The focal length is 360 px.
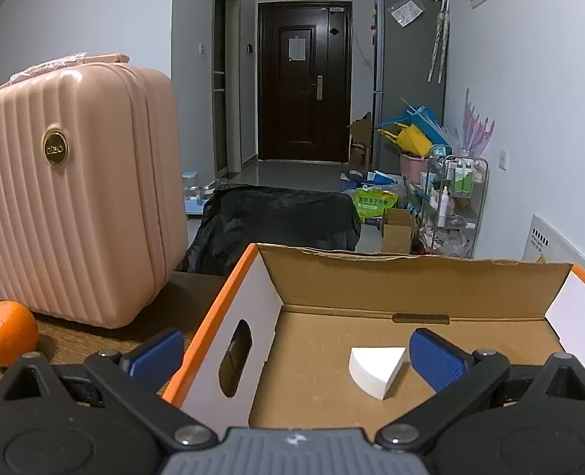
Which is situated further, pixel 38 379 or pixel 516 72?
pixel 516 72

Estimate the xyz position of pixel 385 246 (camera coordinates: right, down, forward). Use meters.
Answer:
(0.503, 0.045, 1.888)

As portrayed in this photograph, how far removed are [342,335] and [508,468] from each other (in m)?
0.269

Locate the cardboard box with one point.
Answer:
(414, 288)

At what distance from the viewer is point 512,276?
293 millimetres

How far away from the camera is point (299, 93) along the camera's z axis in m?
4.282

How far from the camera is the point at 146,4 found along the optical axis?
2.022 metres

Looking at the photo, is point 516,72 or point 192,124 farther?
point 192,124

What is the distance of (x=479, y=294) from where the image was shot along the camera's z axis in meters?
0.305

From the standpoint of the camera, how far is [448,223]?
5.853 feet

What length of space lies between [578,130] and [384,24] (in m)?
1.957

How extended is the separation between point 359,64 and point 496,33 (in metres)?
2.887

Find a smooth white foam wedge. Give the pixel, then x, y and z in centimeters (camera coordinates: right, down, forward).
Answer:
(378, 368), at (6.2, 9.5, 23.9)

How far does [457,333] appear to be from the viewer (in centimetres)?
30.1

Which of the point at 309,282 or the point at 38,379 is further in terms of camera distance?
the point at 309,282

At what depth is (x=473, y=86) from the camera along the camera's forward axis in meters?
1.808

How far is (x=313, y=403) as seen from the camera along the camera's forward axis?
0.236 meters

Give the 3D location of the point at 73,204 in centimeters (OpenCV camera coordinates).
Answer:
(-16.7, -2.6, 23.4)

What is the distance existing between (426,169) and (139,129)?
6.911 feet
